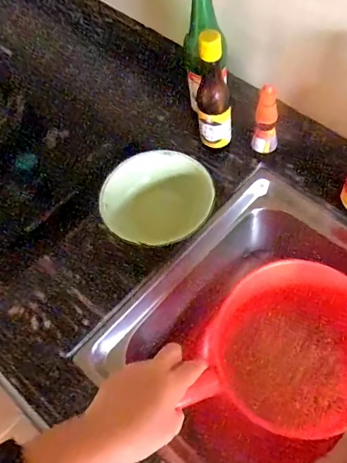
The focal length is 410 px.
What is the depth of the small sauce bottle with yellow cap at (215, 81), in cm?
62.6
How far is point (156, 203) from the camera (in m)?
0.610
